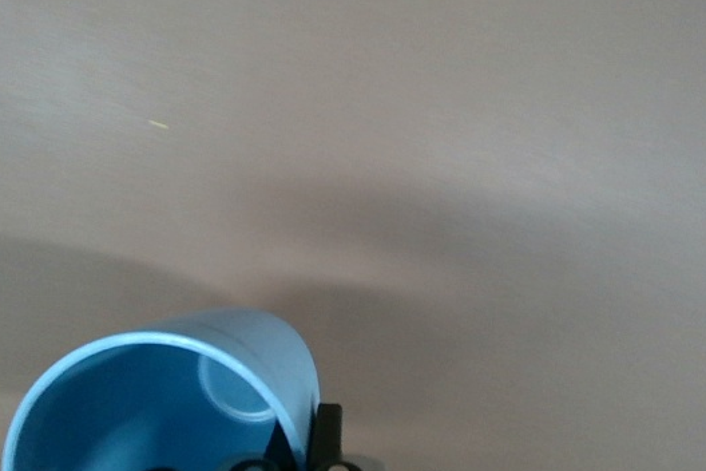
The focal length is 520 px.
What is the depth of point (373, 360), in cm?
27.9
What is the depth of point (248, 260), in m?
0.257
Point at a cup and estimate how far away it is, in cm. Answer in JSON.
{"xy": [187, 394], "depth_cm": 21.7}
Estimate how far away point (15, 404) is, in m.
0.253
